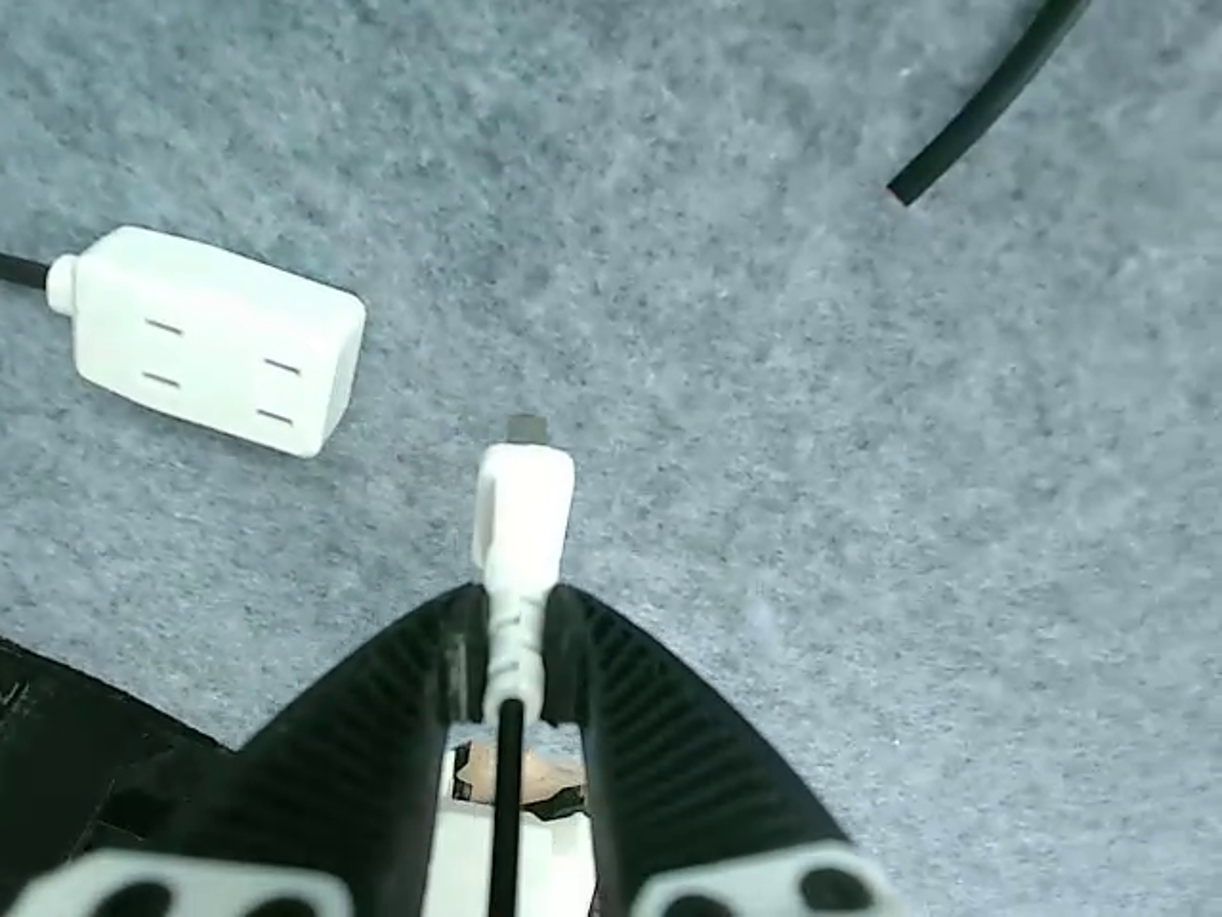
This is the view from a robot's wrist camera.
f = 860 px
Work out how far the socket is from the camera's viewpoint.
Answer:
6.5 inches
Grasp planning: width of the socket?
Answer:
1.3 inches
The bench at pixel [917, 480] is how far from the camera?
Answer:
7.8 inches
